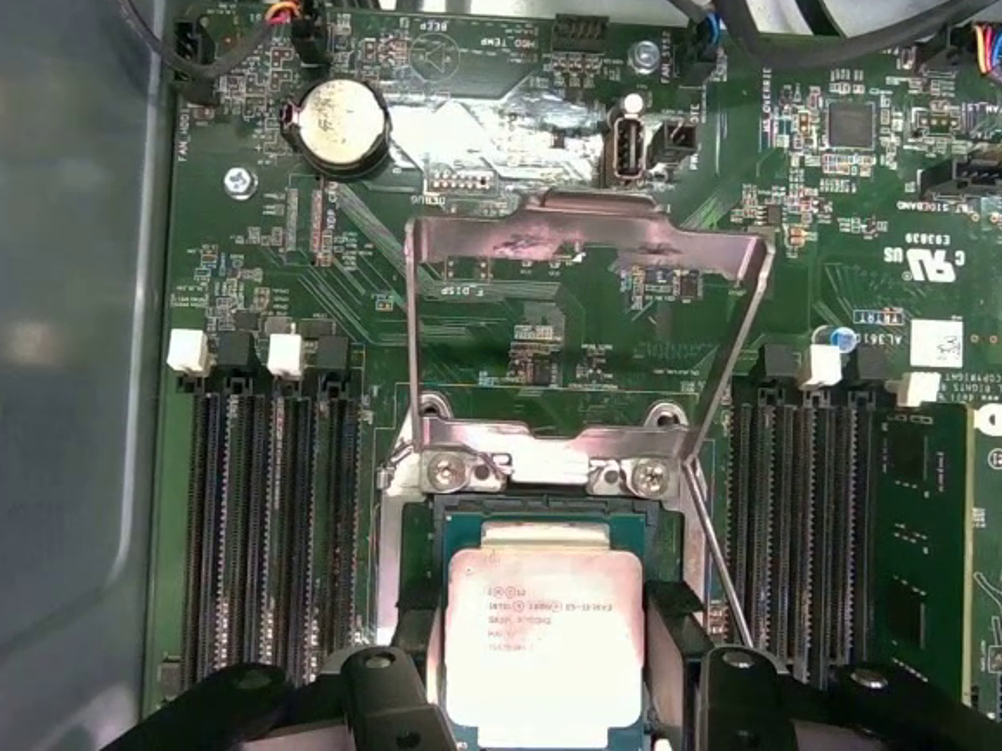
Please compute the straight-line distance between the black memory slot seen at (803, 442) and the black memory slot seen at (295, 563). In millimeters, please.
Around 122mm.

